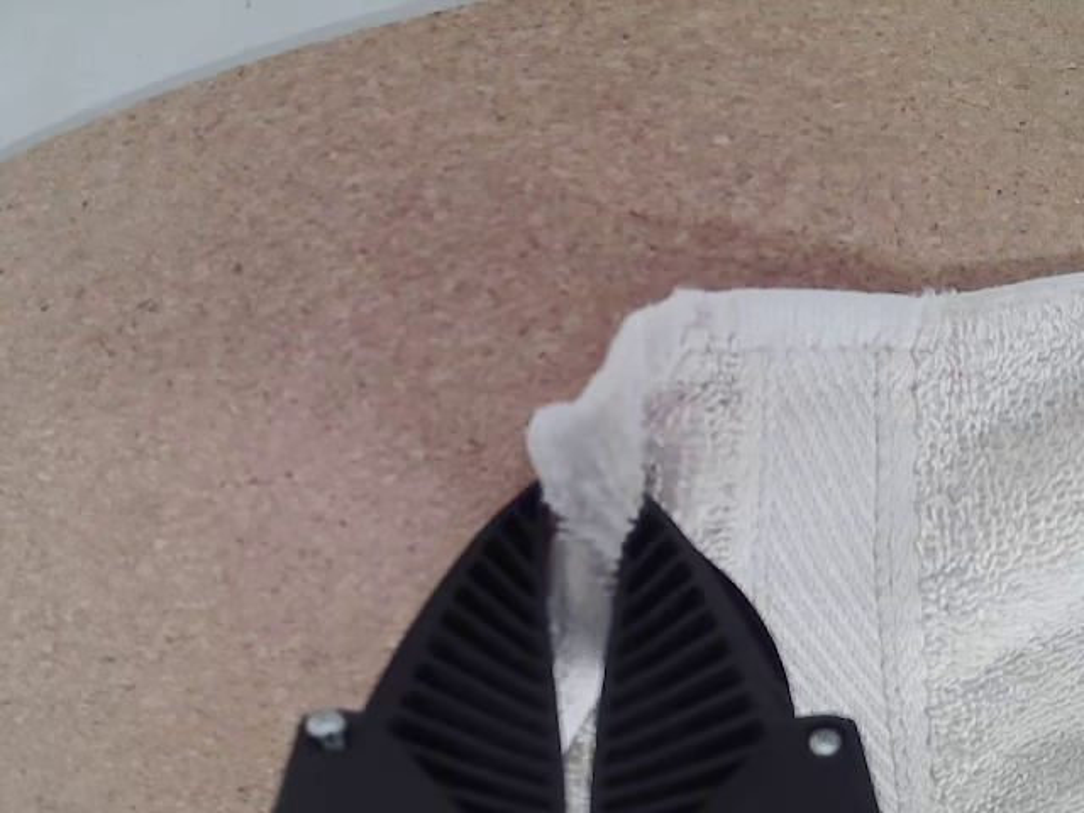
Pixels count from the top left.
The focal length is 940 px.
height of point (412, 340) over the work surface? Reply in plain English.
Measured up from the work surface, point (412, 340) is at 0.000 m.
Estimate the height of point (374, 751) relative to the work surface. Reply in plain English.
Point (374, 751) is 0.033 m above the work surface.
